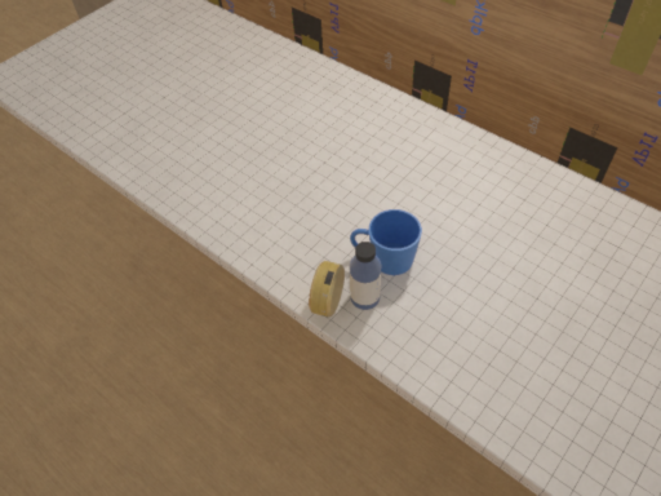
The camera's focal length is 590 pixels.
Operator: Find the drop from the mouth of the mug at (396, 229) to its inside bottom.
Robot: roughly 77 millimeters
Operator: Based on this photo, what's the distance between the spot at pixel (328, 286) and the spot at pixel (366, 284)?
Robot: roughly 57 millimeters
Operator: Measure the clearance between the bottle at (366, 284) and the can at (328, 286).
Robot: roughly 13 millimeters
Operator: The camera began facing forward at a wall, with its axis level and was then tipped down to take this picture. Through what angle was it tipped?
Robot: roughly 53°
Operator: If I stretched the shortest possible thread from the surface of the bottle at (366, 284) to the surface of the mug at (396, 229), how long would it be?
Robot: roughly 25 millimeters
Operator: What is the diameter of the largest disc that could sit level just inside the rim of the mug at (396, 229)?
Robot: roughly 79 millimeters
